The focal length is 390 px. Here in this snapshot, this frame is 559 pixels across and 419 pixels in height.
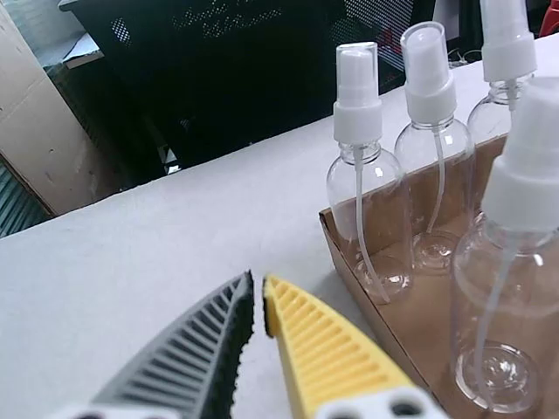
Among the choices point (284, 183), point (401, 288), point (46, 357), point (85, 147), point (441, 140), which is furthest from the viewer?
point (85, 147)

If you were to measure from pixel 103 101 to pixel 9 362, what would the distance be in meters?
1.46

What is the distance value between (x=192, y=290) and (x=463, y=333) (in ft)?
0.64

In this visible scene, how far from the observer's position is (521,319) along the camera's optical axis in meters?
0.15

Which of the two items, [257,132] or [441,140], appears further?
[257,132]

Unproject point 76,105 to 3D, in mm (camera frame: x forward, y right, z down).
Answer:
(1395, -717, -369)

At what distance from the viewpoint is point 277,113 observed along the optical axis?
0.62 metres

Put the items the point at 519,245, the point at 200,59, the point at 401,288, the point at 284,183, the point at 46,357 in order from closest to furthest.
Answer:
the point at 519,245 < the point at 401,288 < the point at 46,357 < the point at 284,183 < the point at 200,59

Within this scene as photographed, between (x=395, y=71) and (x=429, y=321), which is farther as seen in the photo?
(x=395, y=71)

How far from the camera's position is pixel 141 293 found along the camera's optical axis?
318 mm

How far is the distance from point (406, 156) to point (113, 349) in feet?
0.77

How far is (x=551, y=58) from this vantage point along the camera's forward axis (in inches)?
17.30

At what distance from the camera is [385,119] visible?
43.2cm

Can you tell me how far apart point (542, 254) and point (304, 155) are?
302mm

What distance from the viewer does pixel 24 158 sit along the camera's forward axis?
1001 millimetres

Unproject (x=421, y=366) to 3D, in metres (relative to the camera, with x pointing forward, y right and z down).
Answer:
(0.213, 0.076, 0.084)

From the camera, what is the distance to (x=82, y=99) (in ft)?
4.79

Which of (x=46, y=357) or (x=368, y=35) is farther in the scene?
(x=368, y=35)

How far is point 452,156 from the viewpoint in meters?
0.21

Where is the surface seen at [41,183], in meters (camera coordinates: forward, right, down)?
(1.037, -0.624, -0.068)

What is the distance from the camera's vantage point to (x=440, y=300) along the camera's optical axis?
0.777 feet

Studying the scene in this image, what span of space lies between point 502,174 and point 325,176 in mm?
257

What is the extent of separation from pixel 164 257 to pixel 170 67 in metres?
0.33
